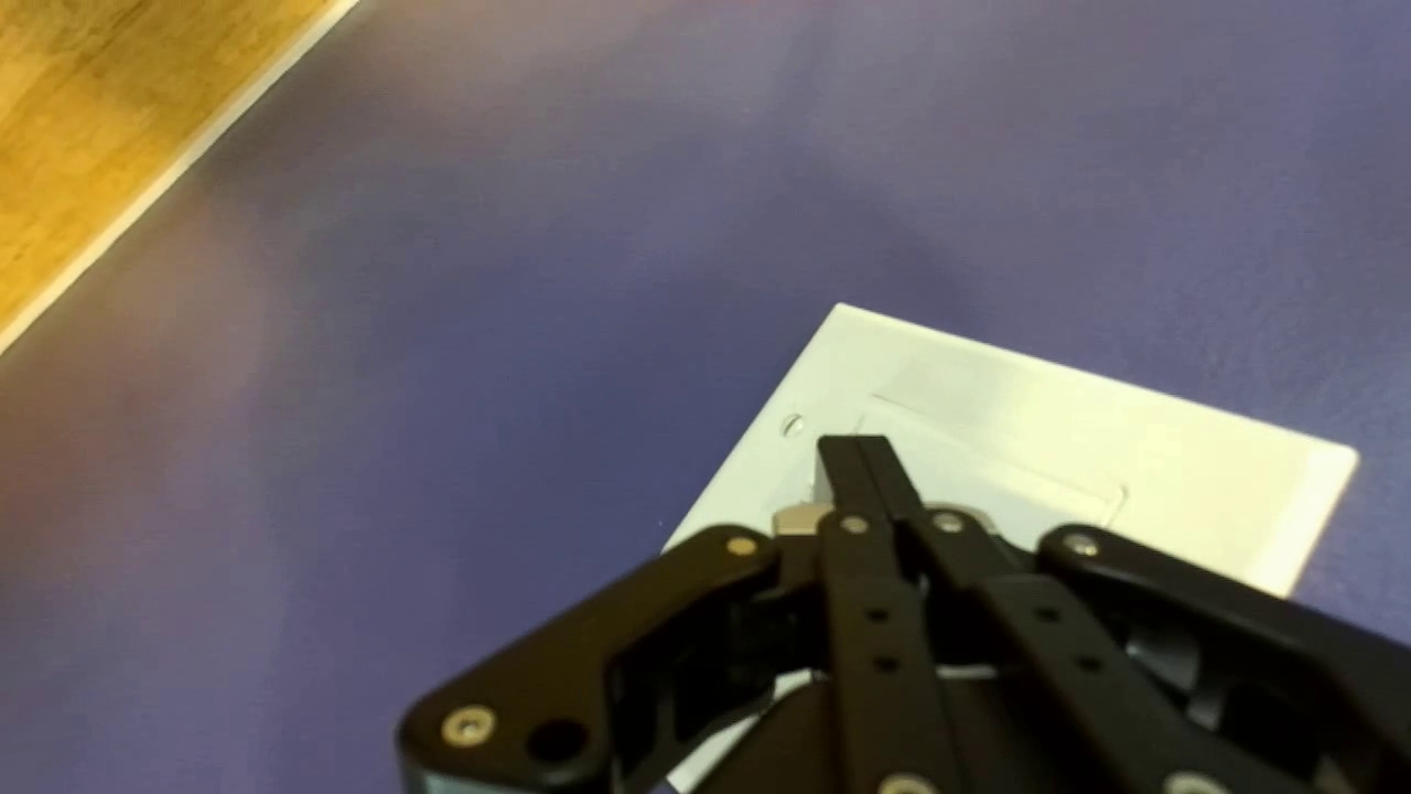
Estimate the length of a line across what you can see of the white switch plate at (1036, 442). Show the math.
True size ≈ 13.0 cm
Opposite edges: (750, 425), (1350, 473)
Size in pixels = √((1350 − 750)² + (473 − 425)²) = 602 px
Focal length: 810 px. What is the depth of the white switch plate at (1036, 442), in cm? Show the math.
Distance from the camera = focal length × true size / size in pixels = 810 × 13.0 / 602 = 17.5 cm
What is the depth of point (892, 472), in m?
0.148
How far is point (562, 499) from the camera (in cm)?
25.0
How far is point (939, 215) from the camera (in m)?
0.233
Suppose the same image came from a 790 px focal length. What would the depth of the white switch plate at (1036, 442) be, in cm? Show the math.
Distance from the camera = focal length × true size / size in pixels = 790 × 13.0 / 602 = 17.1 cm
